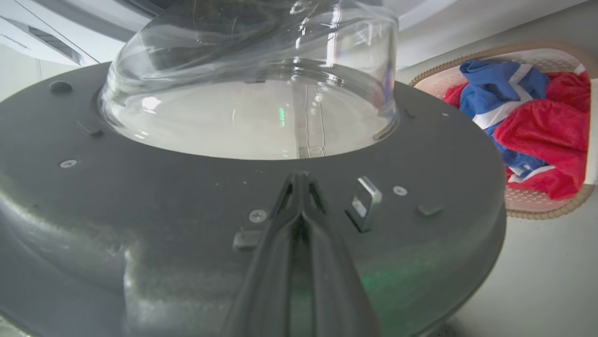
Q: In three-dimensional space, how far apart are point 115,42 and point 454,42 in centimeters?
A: 58.3 cm.
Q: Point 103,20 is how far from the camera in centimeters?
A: 29.6 cm.
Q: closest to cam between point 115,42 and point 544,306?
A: Point 115,42.
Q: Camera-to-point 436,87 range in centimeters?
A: 46.2 cm.
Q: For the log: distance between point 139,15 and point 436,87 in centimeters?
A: 51.7 cm.
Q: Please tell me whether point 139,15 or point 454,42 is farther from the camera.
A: Point 454,42.
